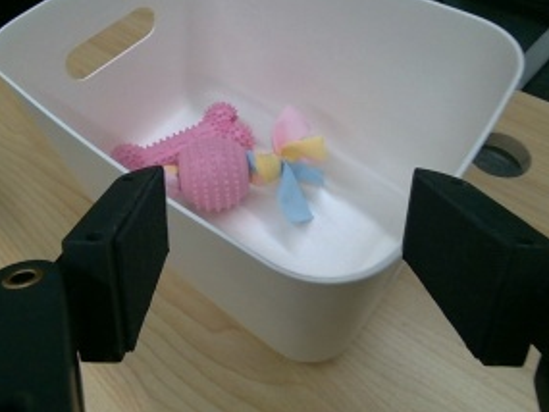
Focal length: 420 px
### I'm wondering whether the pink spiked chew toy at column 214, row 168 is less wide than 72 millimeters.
Yes

